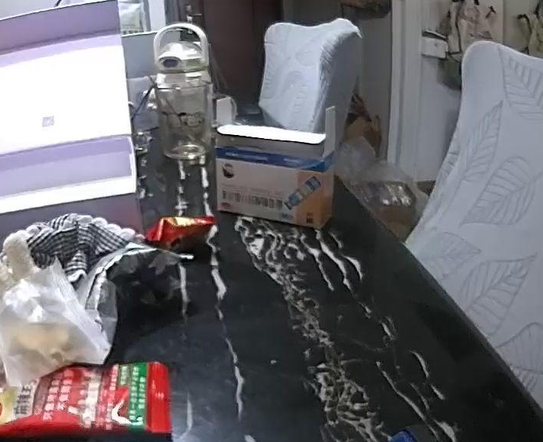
**I need to know which of the point at 139,126 and the point at 51,303 is farther from the camera.**
The point at 139,126.

**I need to know which of the point at 363,150 and the point at 481,365 is farther from the camera.**
The point at 363,150.

**I need to know which of the point at 58,399 and the point at 259,82 is farther from the camera.**
The point at 259,82.

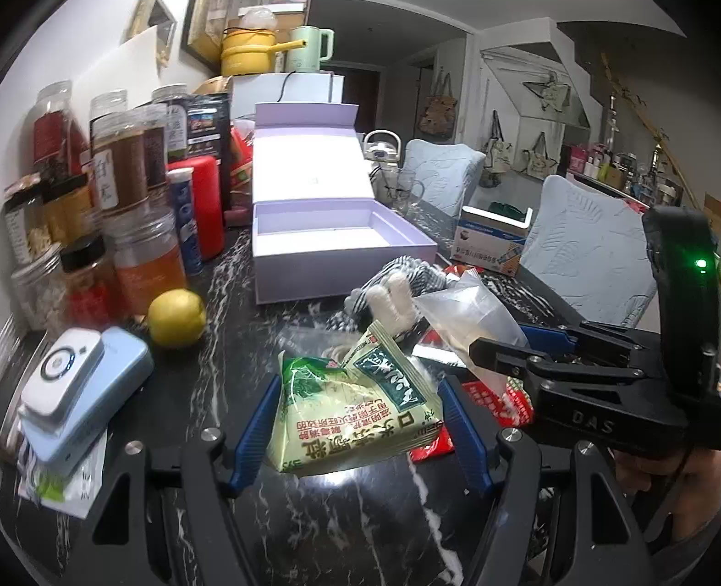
**I need to know which of the point at 129,276 and the point at 353,517 is farther from the camera.**
The point at 129,276.

**I need to know which of the point at 175,234 and the point at 421,97 is farther from the camera.**
The point at 421,97.

**I need to know which of the point at 281,284 and the point at 568,190 is farther from the camera.**
The point at 568,190.

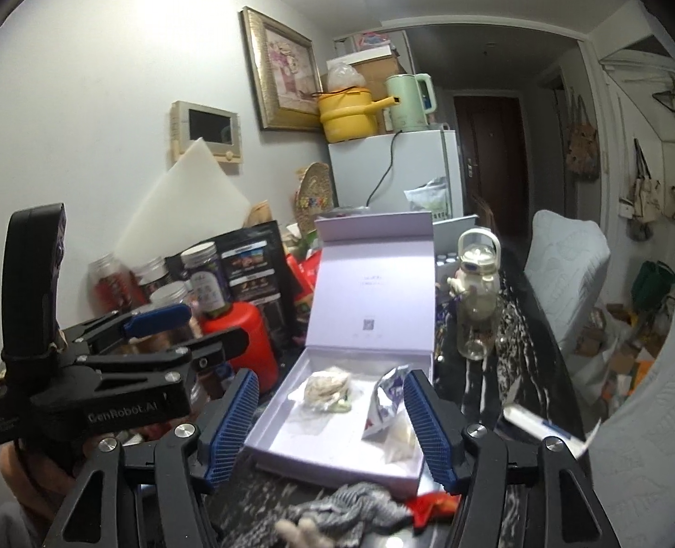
**I need to know which of the point at 271,263 and the point at 223,456 is farther from the camera.**
The point at 271,263.

**I need to know which of the point at 429,255 and the point at 246,468 is farther from the camera.**
The point at 429,255.

**I need to know which of the point at 115,370 and the point at 294,445 is farther from the camera.**
The point at 294,445.

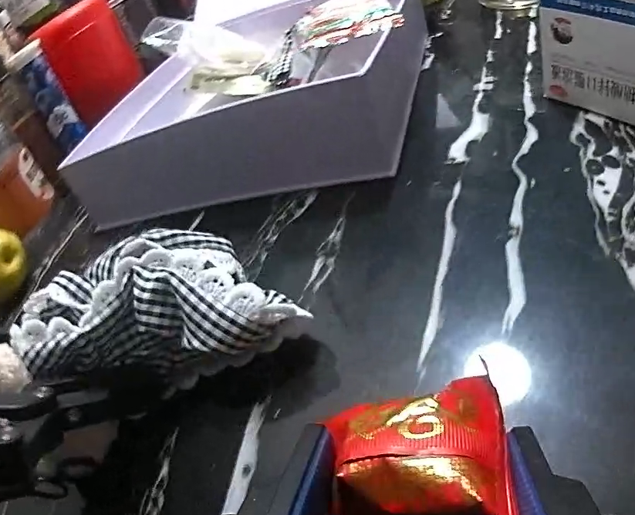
**I need to know which of the point at 336,99 and the point at 210,197 is farther from the camera.**
The point at 210,197.

**I need to know which of the point at 522,442 and the point at 332,306 is farther from the camera.**
The point at 332,306.

**I need to know which of the point at 272,461 and the point at 58,207 is farther from the camera.**
The point at 58,207.

